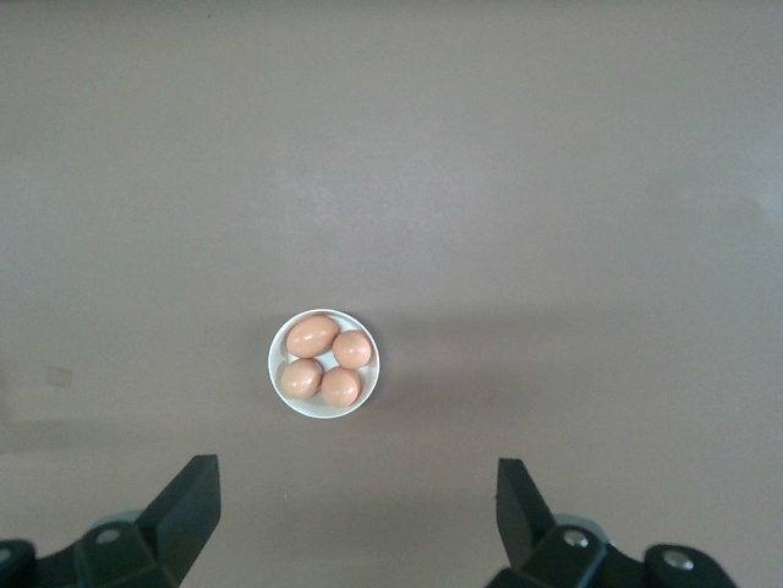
[request] I'm wondering whether the bowl is less wide than 24 cm. (yes/no)
[reply] Yes.
[request] I'm wondering whether the egg @ (311, 337) is less wide than 2 cm. (yes/no)
[reply] No.
[request] How far back from the lens is the bowl?
[reply] ~51.4 cm.
[request] How far is the egg @ (311, 337) from where the picture was taken?
[reply] ~50.7 cm.
